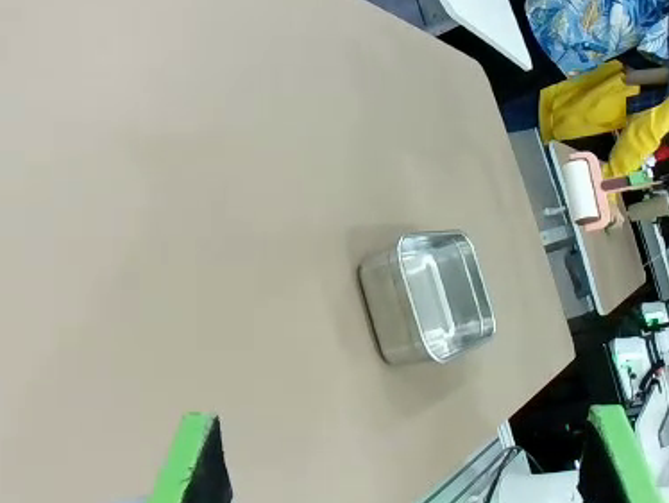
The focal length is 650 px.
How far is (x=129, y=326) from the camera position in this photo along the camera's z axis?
1.294ft

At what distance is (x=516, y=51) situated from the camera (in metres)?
1.56

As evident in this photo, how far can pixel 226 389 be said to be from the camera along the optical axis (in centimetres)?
44.6

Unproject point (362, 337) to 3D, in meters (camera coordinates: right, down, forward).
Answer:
(0.025, 0.080, 0.599)

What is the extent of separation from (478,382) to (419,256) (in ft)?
0.71

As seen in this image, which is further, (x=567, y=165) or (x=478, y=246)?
(x=567, y=165)

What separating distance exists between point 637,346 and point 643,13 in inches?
42.20

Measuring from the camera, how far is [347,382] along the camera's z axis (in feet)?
1.84

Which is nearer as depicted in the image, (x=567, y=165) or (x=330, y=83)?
(x=330, y=83)

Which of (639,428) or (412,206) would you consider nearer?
(412,206)

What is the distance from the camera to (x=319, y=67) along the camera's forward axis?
0.69 meters

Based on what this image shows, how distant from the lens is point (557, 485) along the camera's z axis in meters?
0.98

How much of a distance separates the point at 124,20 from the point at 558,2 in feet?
5.18

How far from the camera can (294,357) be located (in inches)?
20.26

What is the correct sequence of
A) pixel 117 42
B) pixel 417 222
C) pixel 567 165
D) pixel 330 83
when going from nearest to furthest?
pixel 117 42 → pixel 330 83 → pixel 417 222 → pixel 567 165

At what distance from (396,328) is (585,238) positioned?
1.59 m

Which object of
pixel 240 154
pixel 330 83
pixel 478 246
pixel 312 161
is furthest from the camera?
pixel 478 246

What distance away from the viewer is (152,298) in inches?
16.42

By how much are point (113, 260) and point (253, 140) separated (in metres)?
0.20

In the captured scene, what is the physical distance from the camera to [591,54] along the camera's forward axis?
1.78 meters

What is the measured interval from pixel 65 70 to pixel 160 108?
0.280 ft

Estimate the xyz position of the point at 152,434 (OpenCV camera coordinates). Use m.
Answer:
(-0.114, 0.112, 0.383)

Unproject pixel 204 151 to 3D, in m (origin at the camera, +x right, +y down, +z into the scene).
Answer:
(-0.102, -0.078, 0.500)
